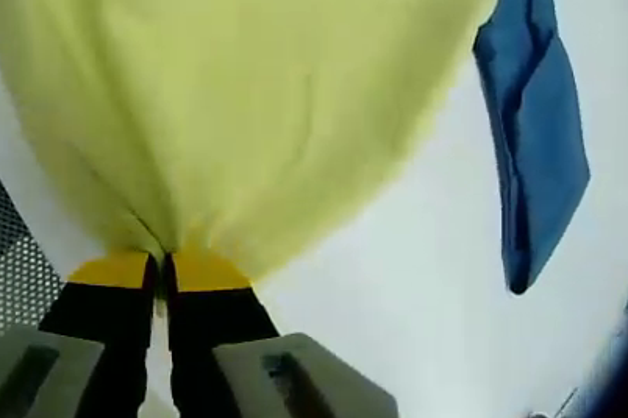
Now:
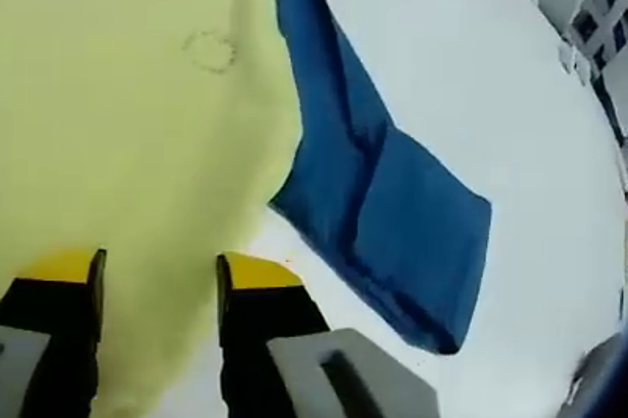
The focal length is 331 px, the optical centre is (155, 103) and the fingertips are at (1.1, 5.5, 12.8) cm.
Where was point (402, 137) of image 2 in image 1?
[561, 53]
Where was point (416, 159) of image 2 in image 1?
[564, 83]
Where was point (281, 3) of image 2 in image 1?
out of view
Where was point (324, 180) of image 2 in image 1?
[506, 40]
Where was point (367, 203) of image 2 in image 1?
[529, 88]
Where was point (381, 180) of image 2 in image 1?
[541, 78]
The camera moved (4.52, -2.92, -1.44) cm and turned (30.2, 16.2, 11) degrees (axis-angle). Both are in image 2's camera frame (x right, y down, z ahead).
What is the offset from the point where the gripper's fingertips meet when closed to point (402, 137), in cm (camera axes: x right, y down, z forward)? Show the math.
Match in image 1: (561, 53)
Lens distortion: too large to triangulate
Estimated depth ≈ 16.1 cm
Right of the camera ≈ 15.2 cm
Down from the camera ≈ 2.1 cm
From the fingertips = (right, down, depth) - fingertips = (15.2, 2.1, 16.1) - (1.1, 5.5, 12.8) = (14.1, -3.4, 3.3) cm
Between the fingers? no
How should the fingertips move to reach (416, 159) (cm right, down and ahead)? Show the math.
Match in image 1: (564, 83)
Lens distortion: too large to triangulate
Estimated depth ≈ 15.2 cm
Right of the camera ≈ 15.8 cm
Down from the camera ≈ 3.5 cm
From the fingertips = (right, down, depth) - fingertips = (15.8, 3.5, 15.2) - (1.1, 5.5, 12.8) = (14.7, -2.0, 2.4) cm
Between the fingers? no
